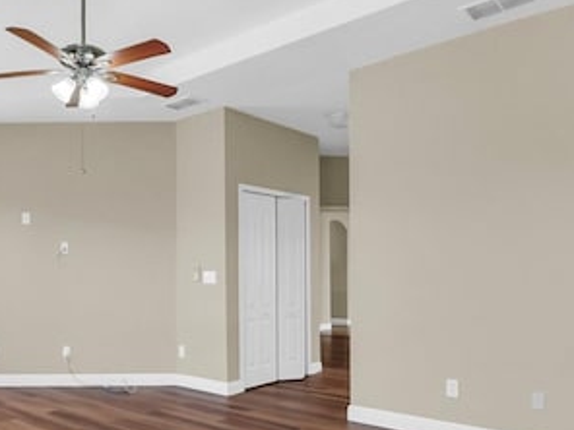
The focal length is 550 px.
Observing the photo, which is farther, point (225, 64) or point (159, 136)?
point (159, 136)

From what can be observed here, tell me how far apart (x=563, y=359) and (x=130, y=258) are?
3941 millimetres

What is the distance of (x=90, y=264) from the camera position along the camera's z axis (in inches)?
224

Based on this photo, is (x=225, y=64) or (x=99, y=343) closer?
(x=225, y=64)

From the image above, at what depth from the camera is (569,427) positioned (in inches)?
152

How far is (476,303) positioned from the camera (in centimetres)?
424

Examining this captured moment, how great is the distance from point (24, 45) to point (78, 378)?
11.0ft

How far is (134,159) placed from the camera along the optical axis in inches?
234

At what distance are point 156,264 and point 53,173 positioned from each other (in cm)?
150

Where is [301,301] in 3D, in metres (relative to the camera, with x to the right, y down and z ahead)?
(0.13, 1.02, 6.60)

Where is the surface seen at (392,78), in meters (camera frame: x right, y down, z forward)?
(0.77, -1.05, 4.73)

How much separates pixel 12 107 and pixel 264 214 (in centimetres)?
286

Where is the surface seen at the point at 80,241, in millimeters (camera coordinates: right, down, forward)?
(-2243, 277, 5702)

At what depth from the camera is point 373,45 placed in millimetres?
4415

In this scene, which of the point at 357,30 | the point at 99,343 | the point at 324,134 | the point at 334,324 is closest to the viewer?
the point at 357,30

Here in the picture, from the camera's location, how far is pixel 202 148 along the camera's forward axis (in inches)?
229

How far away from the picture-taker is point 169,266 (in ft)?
19.4

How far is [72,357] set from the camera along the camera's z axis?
553 centimetres

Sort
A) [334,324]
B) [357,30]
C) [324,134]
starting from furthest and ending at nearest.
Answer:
1. [334,324]
2. [324,134]
3. [357,30]

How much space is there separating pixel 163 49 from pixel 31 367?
4024 mm

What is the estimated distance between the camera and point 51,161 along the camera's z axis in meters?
5.73

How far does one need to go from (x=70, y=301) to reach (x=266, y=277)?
85.2 inches

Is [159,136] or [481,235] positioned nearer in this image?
[481,235]
